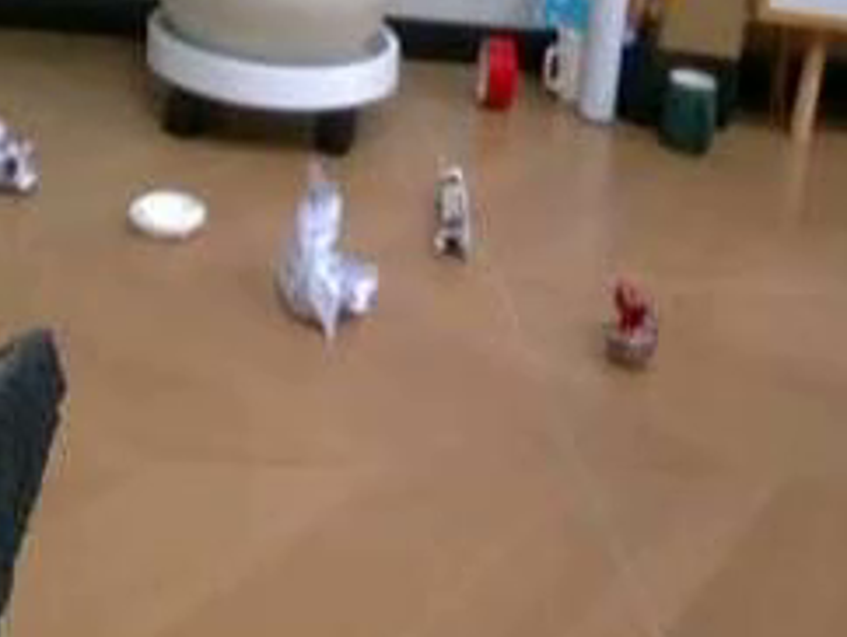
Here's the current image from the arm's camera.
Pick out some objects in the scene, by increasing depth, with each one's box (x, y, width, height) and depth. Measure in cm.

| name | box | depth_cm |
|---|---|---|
| crumpled white paper | [276, 161, 102, 179] | 119.2 |
| small red toy | [606, 280, 52, 88] | 120.7 |
| white round lid | [126, 189, 80, 53] | 134.3 |

